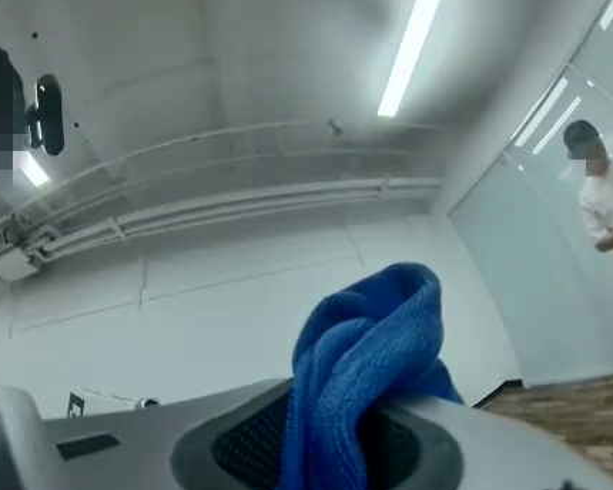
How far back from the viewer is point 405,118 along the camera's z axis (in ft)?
8.97

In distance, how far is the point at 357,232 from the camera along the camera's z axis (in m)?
2.66

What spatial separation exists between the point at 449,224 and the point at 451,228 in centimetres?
6.5

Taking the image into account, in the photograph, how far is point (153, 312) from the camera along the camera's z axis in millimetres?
1917

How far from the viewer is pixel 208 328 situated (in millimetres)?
1893

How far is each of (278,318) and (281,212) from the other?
4.420 ft

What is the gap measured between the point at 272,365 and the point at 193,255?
1488 millimetres

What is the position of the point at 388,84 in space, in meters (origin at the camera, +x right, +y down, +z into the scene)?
(0.651, -1.366, 1.531)

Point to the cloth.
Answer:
(364, 349)

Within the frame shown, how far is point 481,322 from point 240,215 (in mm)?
3027

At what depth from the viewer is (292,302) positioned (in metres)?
2.10

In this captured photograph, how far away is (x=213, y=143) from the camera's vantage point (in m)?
2.52

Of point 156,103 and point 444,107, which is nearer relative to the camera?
point 156,103

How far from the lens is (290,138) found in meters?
2.79

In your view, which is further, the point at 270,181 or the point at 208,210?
the point at 270,181

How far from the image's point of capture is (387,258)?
246.4cm

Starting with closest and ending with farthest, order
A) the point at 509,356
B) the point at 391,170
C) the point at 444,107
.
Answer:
the point at 509,356
the point at 444,107
the point at 391,170

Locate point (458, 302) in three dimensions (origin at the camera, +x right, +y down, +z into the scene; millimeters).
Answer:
(1801, 657, 2132)
